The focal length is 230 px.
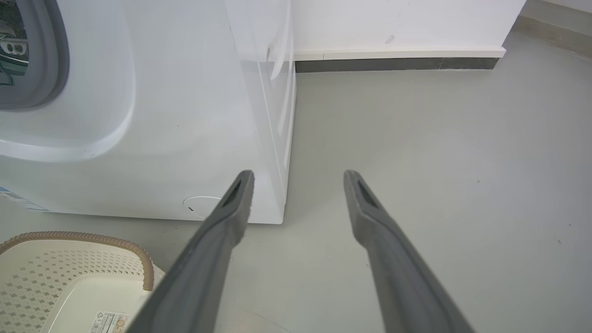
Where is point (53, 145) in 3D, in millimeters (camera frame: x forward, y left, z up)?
(316, 344, 25)

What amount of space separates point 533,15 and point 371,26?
31.37 inches

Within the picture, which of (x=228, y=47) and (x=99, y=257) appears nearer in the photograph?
(x=228, y=47)

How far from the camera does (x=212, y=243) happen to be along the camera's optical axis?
0.074 metres

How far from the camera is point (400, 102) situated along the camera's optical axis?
69.5cm

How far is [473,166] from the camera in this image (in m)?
0.539

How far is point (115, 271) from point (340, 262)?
16.51 inches

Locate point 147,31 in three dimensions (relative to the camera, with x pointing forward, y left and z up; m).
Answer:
(0.165, 0.107, 0.097)

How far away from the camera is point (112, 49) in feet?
0.646

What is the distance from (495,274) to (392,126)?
39.9 cm

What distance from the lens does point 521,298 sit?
14.61 inches

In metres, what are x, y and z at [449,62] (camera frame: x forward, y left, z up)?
(0.752, -0.523, 0.338)

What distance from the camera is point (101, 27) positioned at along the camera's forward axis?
0.600ft

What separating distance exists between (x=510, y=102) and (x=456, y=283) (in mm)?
596

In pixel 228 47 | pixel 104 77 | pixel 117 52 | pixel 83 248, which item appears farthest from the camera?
pixel 83 248

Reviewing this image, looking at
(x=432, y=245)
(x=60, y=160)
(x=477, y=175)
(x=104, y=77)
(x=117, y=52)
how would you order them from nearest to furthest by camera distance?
(x=117, y=52)
(x=104, y=77)
(x=60, y=160)
(x=432, y=245)
(x=477, y=175)

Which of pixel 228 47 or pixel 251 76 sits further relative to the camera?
pixel 251 76

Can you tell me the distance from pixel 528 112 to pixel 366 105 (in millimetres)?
463

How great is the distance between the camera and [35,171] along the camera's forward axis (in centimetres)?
34.9

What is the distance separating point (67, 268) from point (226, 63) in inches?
20.10

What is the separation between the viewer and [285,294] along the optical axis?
406 mm

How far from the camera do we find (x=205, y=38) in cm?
16.8

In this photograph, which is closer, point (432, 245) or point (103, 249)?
point (103, 249)
